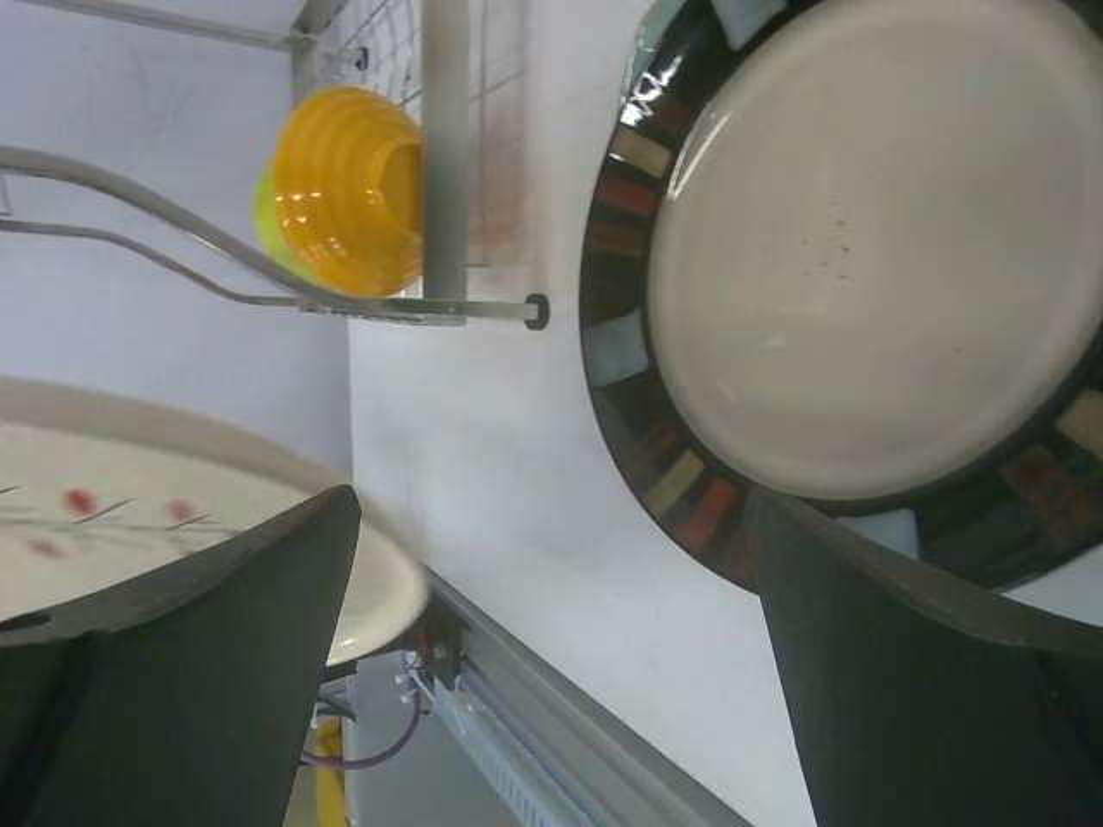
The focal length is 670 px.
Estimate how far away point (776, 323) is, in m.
0.235
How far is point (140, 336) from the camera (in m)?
0.772
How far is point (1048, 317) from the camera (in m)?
0.165
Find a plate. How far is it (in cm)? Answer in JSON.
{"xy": [840, 309], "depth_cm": 21.4}
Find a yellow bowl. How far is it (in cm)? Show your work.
Location: (347, 164)
Edge pixels: (274, 192), (419, 192)
Size in pixels = 419 - 274 = 145 px
Actual size ≈ 8.1 cm
Distance = focal length · actual size / size in pixels = 670 · 8.1 / 145 = 37.4 cm
